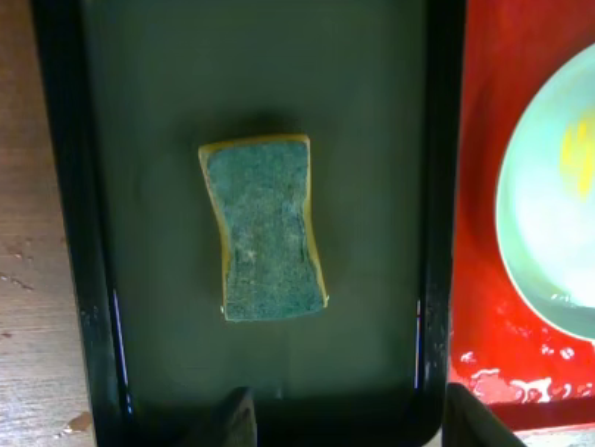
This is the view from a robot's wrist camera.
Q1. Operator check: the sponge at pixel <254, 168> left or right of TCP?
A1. left

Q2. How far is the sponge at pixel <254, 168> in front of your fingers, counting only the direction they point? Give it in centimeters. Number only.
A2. 15.6

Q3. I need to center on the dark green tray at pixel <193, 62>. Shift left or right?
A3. left

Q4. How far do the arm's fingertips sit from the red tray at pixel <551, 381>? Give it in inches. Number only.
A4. 10.7

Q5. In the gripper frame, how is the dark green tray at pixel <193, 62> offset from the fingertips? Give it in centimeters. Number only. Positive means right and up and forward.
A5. [-8.1, 4.8, 18.8]

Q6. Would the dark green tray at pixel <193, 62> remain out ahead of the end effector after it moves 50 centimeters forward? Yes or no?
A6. no

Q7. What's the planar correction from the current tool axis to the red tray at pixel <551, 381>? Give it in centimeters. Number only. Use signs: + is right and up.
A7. [13.6, -15.5]

